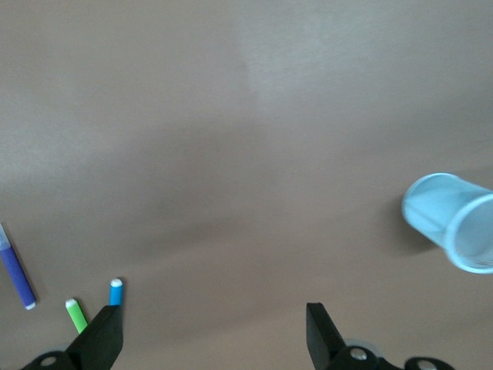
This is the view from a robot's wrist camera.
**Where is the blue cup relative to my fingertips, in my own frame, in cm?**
Right: 24.1 cm, up: 2.6 cm and forward: 17.1 cm

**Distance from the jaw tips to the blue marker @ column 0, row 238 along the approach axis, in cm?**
About 27.2 cm

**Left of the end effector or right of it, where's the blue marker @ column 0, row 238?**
Left

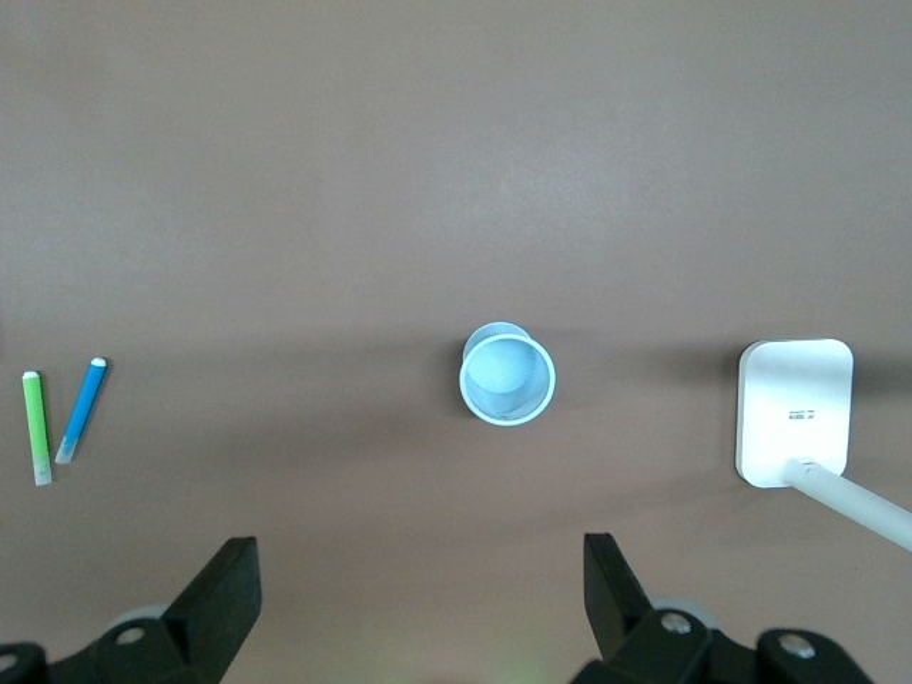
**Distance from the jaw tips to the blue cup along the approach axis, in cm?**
About 42.8 cm

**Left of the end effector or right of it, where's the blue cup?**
Right

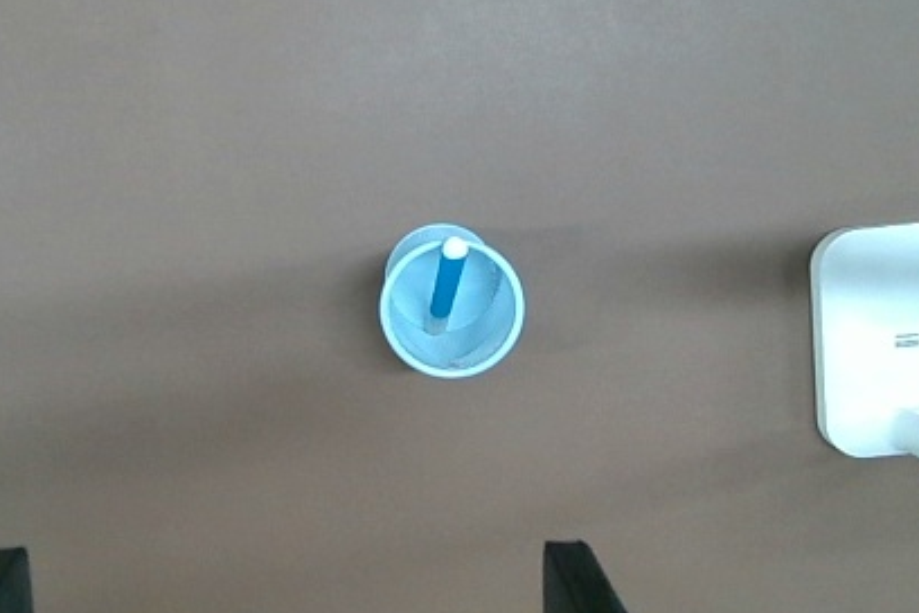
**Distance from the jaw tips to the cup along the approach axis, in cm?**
About 42.4 cm

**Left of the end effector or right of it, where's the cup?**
Right

